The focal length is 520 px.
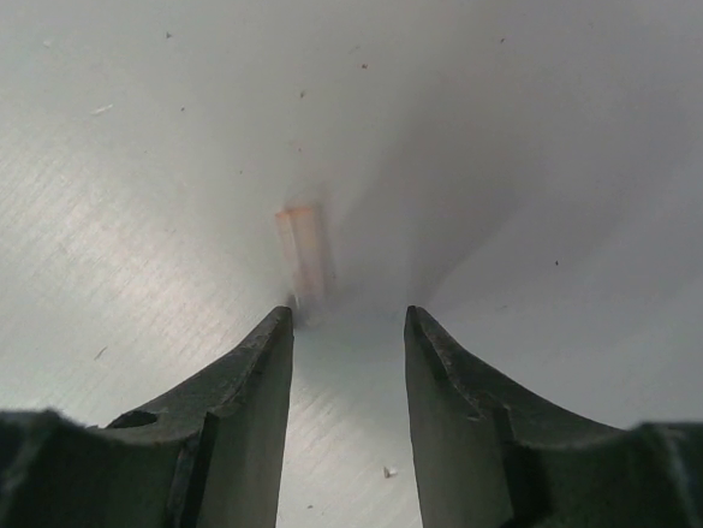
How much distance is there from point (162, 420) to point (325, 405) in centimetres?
9.1

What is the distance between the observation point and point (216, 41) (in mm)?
134

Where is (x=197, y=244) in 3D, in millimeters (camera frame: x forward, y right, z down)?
(146, -43, -5)

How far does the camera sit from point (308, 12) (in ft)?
0.44

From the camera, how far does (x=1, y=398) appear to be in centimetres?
15.5

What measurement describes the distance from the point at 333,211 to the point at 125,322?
0.225 ft

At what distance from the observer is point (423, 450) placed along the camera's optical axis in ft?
0.37

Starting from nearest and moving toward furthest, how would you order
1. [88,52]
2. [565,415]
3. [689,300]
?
1. [565,415]
2. [88,52]
3. [689,300]

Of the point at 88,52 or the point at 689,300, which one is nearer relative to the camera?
the point at 88,52

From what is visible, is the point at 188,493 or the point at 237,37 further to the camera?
the point at 237,37

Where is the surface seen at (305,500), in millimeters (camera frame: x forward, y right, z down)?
(167, -15, 76)

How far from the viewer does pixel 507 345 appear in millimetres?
158

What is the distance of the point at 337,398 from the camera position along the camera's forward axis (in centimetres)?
15.9

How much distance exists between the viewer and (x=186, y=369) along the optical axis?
0.508 feet

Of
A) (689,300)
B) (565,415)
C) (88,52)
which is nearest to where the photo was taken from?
(565,415)

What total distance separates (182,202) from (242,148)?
23 millimetres

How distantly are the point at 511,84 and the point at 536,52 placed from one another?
1.1 cm

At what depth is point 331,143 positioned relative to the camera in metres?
0.14

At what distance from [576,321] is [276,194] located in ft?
0.32

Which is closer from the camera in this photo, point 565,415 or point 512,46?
point 565,415

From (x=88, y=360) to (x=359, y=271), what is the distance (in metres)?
0.08

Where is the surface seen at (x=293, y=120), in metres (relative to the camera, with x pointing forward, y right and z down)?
(0.140, -0.016, -0.039)

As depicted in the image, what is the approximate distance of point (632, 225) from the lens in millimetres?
151
